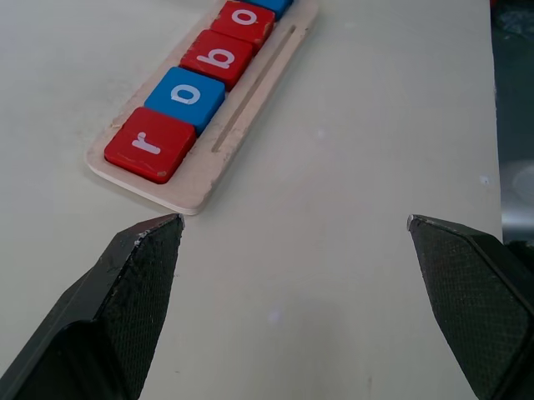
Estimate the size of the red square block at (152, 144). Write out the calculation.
True size ≈ 3.3 cm
Edges: (120, 130), (183, 158)
Size in pixels = sqrt((183 - 120)^2 + (158 - 130)^2) = 69 px
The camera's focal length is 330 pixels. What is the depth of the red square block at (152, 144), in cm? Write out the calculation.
Depth = focal length * true size / size in pixels = 330 * 3.3 / 69 = 15.8 cm
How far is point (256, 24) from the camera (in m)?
0.194
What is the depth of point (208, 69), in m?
0.175
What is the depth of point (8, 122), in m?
0.158
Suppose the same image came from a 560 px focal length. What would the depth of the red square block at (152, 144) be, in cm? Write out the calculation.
Depth = focal length * true size / size in pixels = 560 * 3.3 / 69 = 26.8 cm
